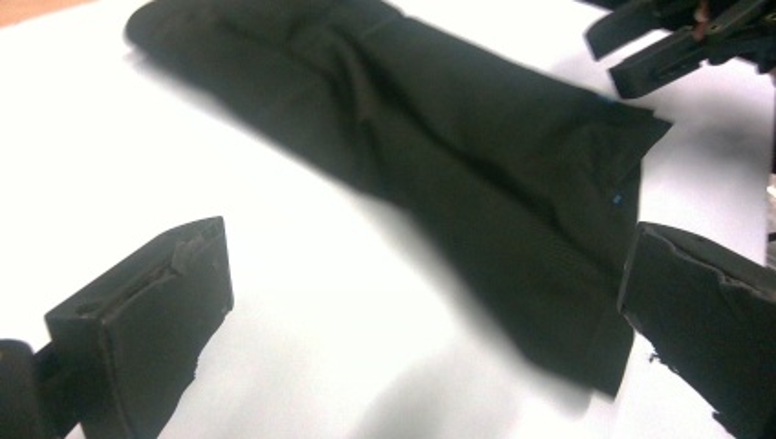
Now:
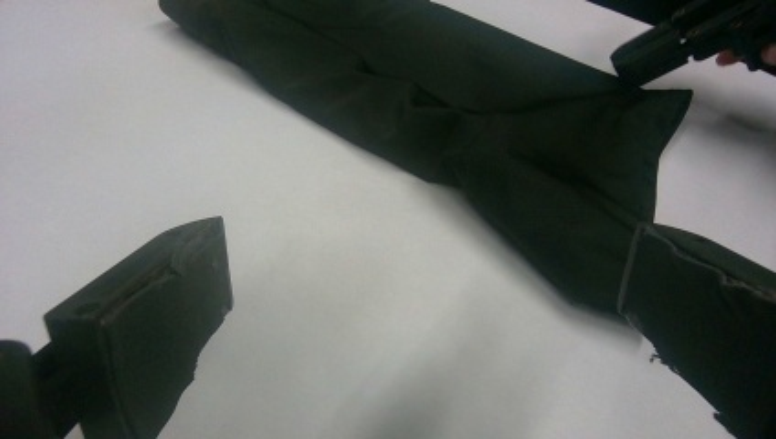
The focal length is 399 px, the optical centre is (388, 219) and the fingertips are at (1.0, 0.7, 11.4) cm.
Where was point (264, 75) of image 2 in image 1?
[237, 104]
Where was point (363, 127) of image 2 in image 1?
[336, 155]
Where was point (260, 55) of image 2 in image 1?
[231, 83]
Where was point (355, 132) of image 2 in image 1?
[330, 160]
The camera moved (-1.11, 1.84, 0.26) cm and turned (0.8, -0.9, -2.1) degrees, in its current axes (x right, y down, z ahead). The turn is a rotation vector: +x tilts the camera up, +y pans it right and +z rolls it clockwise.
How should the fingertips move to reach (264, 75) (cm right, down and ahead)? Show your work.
In image 1: (237, 104)
Lens distortion: small
With the camera's turn undone = (237, 104) rotated by (-0.8, 0.9, 2.1) degrees = (249, 105)
Parallax in y = 105 − 75 = 30 px
Pixels from centre = 105 − 219 = -114 px
Depth = (focal length × move down − pixels from centre × move ahead) / parallax = (399 × 1.84 − (-114) × 0.26) / 30 = (734.16 − (-29.64)) / 30 = 763.8 / 30 = 25.5 cm
Right of the camera = (x − centre x) × depth / focal length = (264 − 388) × 25.5 / 399 = -7.9 cm
Down from the camera = (y − centre y) × depth / focal length = (75 − 219) × 25.5 / 399 = -9.2 cm
Offset = (right, down, depth) − fingertips = (-7.9, -9.2, 25.5) − (1.0, 0.7, 11.4) = (-8.9, -9.9, 14.1) cm
Would the fingertips close on that exact spot? no
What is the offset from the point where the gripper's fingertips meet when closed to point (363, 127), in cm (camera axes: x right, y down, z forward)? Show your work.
In image 1: (336, 155)
Lens distortion: small
With the camera's turn undone = (336, 155) rotated by (-0.8, 0.9, 2.1) degrees = (345, 159)
Parallax in y = 159 − 127 = 32 px
Pixels from centre = 159 − 219 = -60 px
Depth = (focal length × move down − pixels from centre × move ahead) / parallax = (399 × 1.84 − (-60) × 0.26) / 32 = (734.16 − (-15.6)) / 32 = 749.76 / 32 = 23.4 cm
Right of the camera = (x − centre x) × depth / focal length = (363 − 388) × 23.4 / 399 = -1.5 cm
Down from the camera = (y − centre y) × depth / focal length = (127 − 219) × 23.4 / 399 = -5.4 cm
Offset = (right, down, depth) − fingertips = (-1.5, -5.4, 23.4) − (1.0, 0.7, 11.4) = (-2.5, -6.1, 12.0) cm
Would the fingertips close on that exact spot? no
